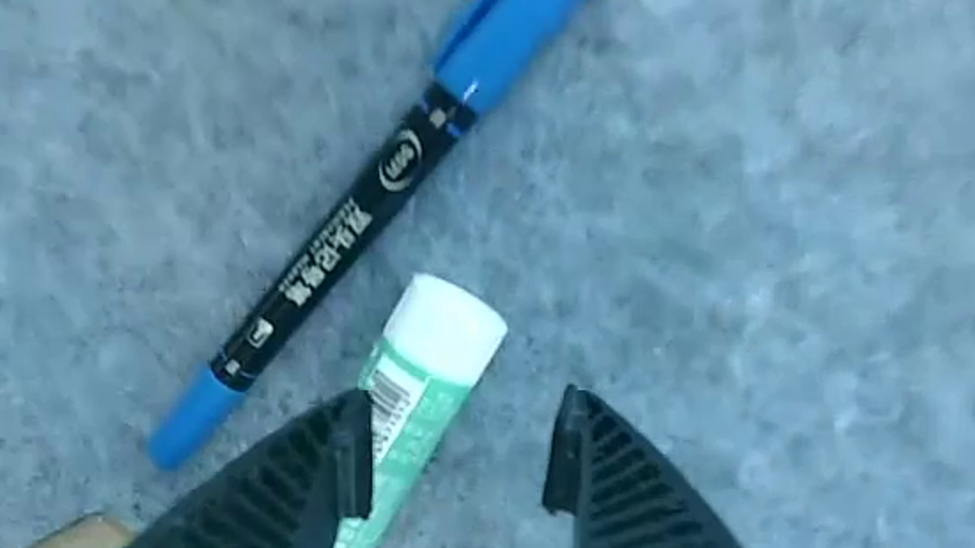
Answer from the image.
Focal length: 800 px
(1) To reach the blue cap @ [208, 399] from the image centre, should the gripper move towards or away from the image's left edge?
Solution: towards
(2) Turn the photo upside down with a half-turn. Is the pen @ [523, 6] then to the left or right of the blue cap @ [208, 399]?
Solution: left
